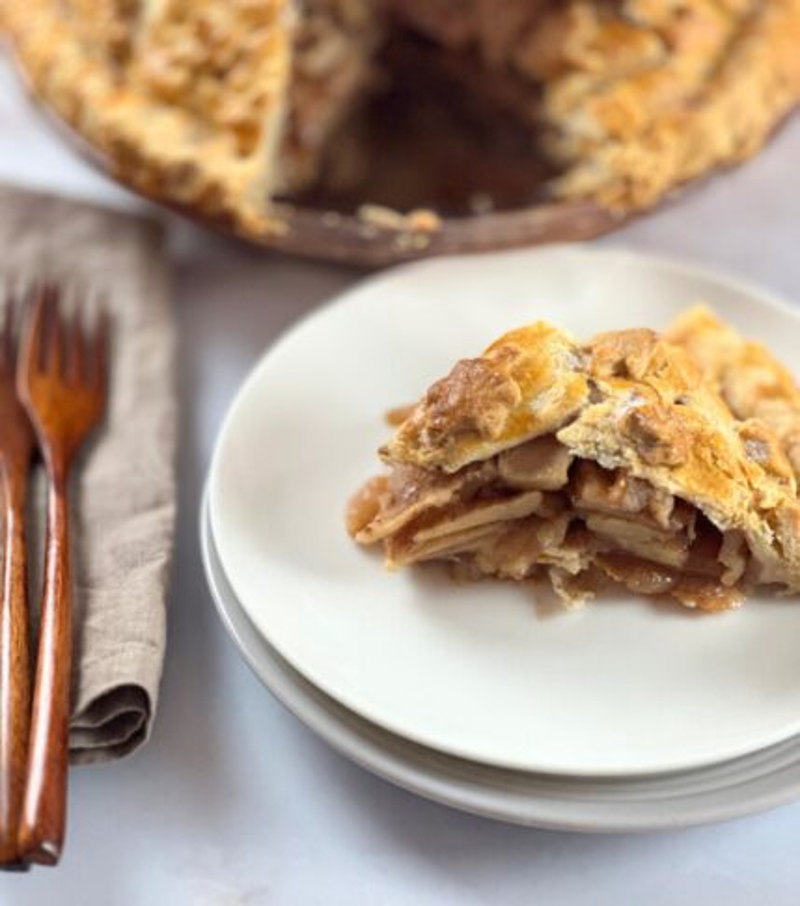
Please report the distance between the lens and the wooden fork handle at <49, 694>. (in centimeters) Approximately 49 centimeters.
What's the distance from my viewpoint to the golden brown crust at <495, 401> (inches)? The camera is 20 inches from the golden brown crust at <495, 401>.
